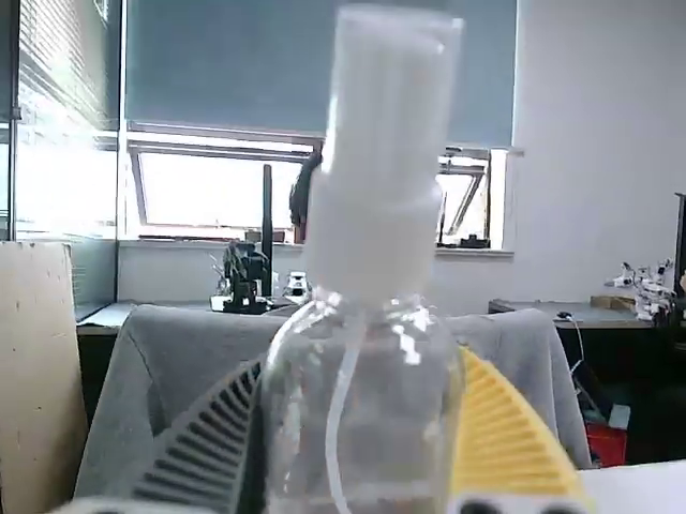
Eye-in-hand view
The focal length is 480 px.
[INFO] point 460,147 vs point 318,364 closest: Point 318,364
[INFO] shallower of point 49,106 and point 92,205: Point 49,106
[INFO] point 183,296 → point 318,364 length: 215 centimetres
